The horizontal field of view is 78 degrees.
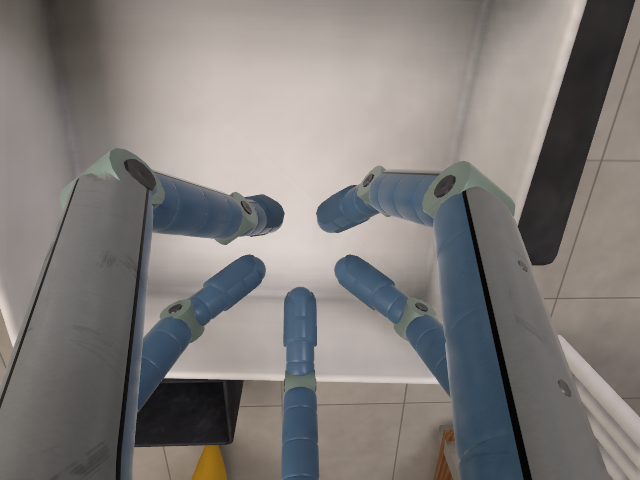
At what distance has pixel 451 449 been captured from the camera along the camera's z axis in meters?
1.415

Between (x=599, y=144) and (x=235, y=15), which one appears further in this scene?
(x=599, y=144)

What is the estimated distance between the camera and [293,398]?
15.6 centimetres

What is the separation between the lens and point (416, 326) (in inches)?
5.73

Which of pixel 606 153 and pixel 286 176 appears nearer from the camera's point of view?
pixel 286 176

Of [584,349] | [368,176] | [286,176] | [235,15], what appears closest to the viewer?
[368,176]

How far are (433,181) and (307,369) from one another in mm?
105

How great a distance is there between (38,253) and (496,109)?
0.265 metres

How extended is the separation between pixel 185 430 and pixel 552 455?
4.360ft

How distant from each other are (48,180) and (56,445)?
0.779ft

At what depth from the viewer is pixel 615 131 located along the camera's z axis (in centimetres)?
105.8

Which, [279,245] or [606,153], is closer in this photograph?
[279,245]

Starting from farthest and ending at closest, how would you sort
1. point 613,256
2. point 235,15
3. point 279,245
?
1. point 613,256
2. point 279,245
3. point 235,15

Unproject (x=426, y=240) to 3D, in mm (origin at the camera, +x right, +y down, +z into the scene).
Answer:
(78, 0, 290)

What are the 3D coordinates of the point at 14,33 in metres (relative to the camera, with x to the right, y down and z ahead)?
(-0.152, -0.103, 0.196)

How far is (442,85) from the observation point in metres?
0.245

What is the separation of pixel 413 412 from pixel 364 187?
1535 millimetres

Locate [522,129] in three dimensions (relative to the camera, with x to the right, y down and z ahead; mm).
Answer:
(95, -52, 186)

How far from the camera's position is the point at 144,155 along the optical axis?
25.5cm

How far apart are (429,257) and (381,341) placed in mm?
76

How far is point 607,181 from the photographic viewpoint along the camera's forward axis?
3.666 feet

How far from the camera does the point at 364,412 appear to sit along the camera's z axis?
1.463 meters

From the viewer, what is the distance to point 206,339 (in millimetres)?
252
